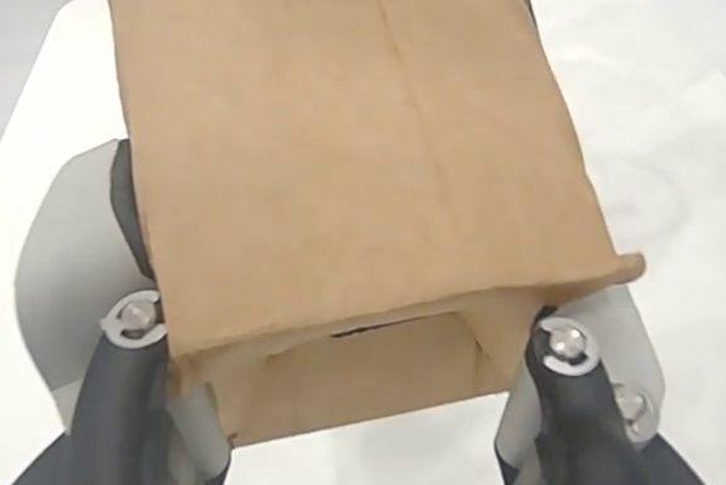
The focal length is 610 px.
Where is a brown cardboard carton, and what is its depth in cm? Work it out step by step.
Position in the image: (362, 190)
Edges: (140, 215), (573, 129)
Apparent span = sqrt((573 - 140)^2 + (215 - 129)^2) = 441 px
Actual span ≈ 7.3 cm
Distance from the camera = focal length * actual span / apparent span = 610 * 7.3 / 441 = 10.1 cm
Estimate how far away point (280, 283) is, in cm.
8.8
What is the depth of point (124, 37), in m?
0.110
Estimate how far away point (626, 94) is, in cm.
46.9
